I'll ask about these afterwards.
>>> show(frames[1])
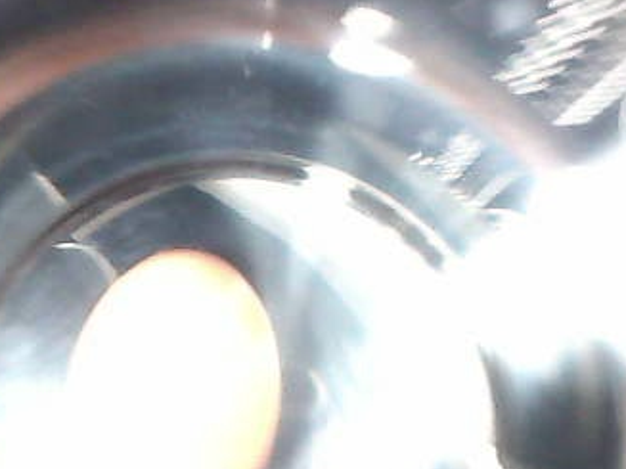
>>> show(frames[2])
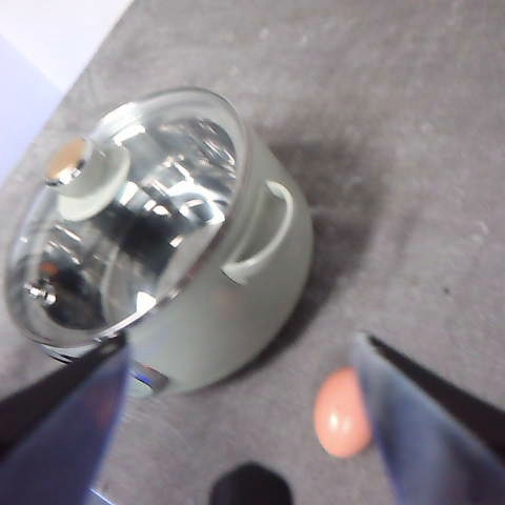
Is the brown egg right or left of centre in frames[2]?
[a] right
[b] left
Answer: [a] right
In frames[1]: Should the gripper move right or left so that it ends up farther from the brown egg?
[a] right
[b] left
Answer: [a] right
